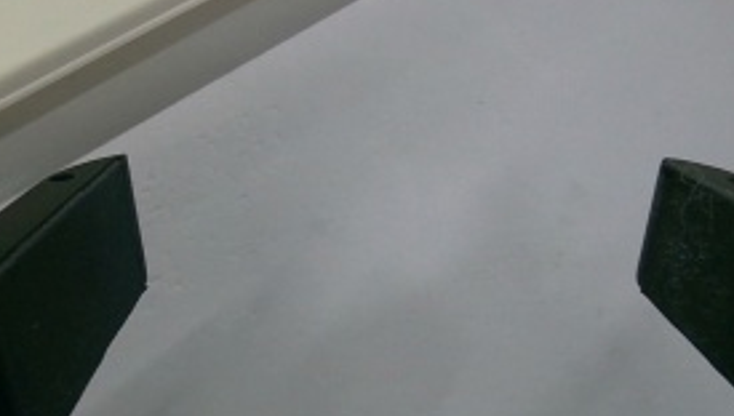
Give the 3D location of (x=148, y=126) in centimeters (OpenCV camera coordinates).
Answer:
(-5.7, -2.1, 15.0)

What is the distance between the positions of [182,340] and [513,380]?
0.072 metres

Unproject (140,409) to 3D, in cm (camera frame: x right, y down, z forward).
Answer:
(-4.6, 4.1, 11.7)

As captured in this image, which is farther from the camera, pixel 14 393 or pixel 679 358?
pixel 679 358

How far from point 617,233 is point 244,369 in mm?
95

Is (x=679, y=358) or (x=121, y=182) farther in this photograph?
(x=679, y=358)

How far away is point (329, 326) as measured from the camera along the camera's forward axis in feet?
0.420

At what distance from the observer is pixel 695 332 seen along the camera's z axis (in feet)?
0.289

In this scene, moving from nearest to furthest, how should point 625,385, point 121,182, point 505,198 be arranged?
1. point 121,182
2. point 625,385
3. point 505,198

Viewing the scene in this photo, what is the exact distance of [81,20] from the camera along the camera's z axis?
0.542 ft

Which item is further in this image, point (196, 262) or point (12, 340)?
point (196, 262)

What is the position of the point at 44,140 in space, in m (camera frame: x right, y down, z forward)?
(-0.083, -0.017, 0.146)

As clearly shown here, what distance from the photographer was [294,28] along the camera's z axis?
170mm

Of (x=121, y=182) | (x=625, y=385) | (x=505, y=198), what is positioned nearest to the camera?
(x=121, y=182)

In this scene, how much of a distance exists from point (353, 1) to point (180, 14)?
5.3cm

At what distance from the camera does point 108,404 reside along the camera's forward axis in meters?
0.117

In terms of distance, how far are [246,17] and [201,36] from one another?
0.015 meters

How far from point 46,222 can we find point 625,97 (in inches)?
5.97

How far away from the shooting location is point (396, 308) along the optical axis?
131 mm

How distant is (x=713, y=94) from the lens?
16.9 centimetres

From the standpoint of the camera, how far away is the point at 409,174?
14.8 centimetres

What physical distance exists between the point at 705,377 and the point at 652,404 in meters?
0.015

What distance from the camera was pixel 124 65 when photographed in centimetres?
15.8
